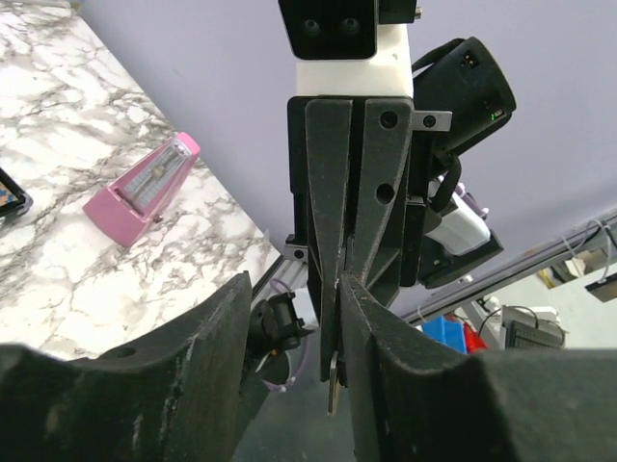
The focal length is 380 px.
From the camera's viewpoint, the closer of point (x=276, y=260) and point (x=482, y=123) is point (x=482, y=123).
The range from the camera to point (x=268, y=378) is 0.69 m.
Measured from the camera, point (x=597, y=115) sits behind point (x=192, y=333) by 0.57 m.
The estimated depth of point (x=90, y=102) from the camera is 0.71 m.
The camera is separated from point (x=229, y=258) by 0.78 m.
